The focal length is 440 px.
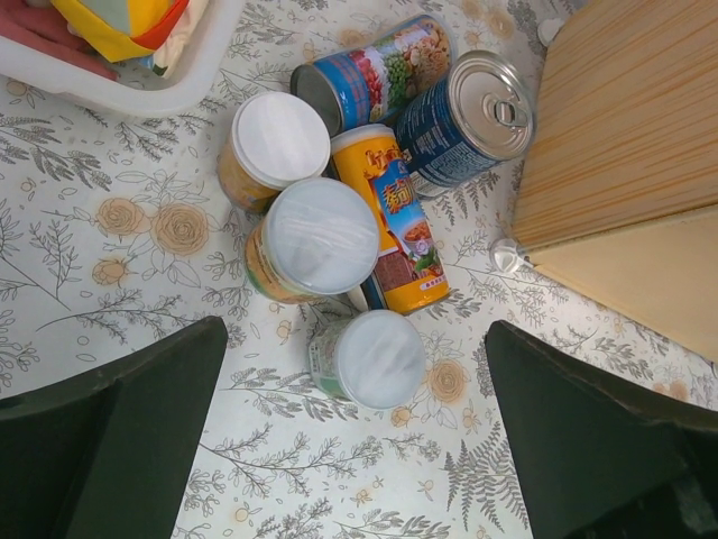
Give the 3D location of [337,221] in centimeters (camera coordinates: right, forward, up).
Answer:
(-1.6, 27.7, 3.4)

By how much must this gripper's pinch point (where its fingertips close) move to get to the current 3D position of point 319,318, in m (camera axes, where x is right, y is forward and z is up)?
(-0.031, 0.205, -0.016)

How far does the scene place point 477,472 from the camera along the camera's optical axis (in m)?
0.397

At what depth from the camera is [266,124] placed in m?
0.280

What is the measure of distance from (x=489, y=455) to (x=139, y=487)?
374 millimetres

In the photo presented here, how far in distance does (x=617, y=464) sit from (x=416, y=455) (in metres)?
0.325

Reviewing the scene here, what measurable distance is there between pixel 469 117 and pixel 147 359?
0.279m

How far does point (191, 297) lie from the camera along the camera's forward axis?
1.028ft

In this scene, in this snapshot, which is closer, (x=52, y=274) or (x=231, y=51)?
(x=52, y=274)

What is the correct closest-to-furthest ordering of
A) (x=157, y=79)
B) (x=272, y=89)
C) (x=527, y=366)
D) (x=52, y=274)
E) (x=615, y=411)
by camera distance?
(x=615, y=411) < (x=527, y=366) < (x=52, y=274) < (x=157, y=79) < (x=272, y=89)

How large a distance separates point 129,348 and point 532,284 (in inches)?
14.98

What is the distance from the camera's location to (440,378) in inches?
15.55

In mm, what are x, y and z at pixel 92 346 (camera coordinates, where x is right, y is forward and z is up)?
(-176, 282, -47)

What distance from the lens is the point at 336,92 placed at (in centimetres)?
31.6

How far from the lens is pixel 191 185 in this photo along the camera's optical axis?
12.78 inches

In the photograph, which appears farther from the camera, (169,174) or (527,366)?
(169,174)

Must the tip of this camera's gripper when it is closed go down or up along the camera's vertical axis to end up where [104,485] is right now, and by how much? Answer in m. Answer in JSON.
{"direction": "down", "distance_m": 0.022}

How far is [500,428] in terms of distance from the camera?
41.6cm

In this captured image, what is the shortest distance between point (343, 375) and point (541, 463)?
188 mm

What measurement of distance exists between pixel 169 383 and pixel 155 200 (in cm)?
24.0

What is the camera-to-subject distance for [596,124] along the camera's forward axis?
0.399 metres

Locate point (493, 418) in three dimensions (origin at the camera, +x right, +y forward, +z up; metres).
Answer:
(0.125, 0.414, -0.136)

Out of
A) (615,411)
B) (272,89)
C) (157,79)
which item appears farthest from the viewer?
(272,89)

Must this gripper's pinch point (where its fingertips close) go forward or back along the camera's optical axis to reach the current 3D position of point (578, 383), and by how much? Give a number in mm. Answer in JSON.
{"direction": "back", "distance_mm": 59}

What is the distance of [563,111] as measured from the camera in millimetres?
448

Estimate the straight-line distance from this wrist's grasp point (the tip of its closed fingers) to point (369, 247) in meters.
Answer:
0.140
